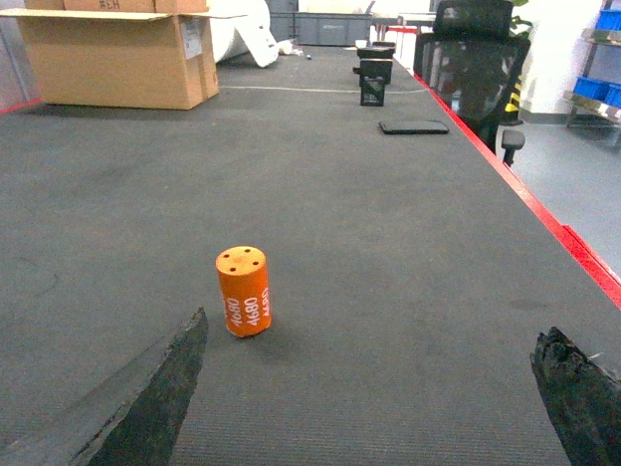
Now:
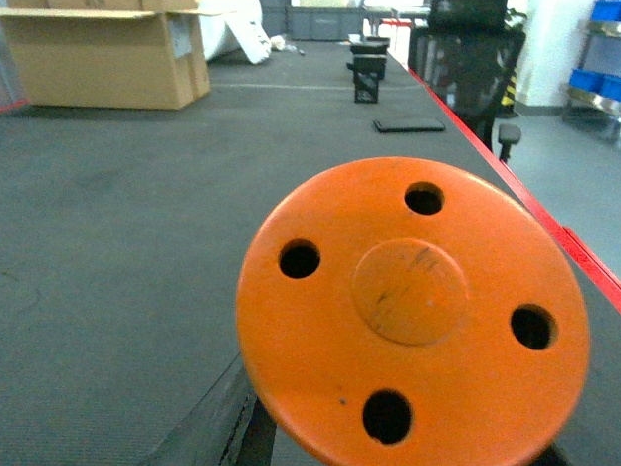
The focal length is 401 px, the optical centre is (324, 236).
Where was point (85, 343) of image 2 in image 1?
[101, 323]
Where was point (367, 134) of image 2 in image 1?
[373, 135]
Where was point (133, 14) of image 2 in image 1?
[147, 16]
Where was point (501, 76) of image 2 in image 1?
[505, 83]
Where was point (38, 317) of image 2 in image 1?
[56, 298]
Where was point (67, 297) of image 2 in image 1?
[83, 281]
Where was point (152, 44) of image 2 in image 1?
[164, 45]
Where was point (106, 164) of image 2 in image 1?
[119, 160]
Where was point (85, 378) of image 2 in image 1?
[102, 355]
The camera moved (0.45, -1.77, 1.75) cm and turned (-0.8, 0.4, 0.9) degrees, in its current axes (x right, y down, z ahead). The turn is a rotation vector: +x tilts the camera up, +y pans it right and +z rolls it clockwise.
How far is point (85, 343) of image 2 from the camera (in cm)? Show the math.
Same point in image 1: (101, 323)
Lens distortion: small
Without the rotation = (101, 323) rotated by (0.8, -0.4, -0.9) degrees = (99, 321)
Disparity in y = 321 - 343 = -22 px
Pixels from centre = 321 - 236 = 85 px
Depth = (focal length * move down - pixels from centre * move ahead) / disparity = (401 * (-1.77) - 85 * 1.75) / (-22) = (-709.77 - 148.75) / (-22) = -858.52 / (-22) = 39.0 cm
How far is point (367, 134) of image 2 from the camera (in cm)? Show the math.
Same point in image 1: (373, 135)
Lens distortion: small
Without the rotation = (373, 135) rotated by (0.8, -0.4, -0.9) degrees = (369, 128)
Disparity in y = 128 - 134 = -6 px, too small to triangulate
Depth by eye: about 97.2 cm
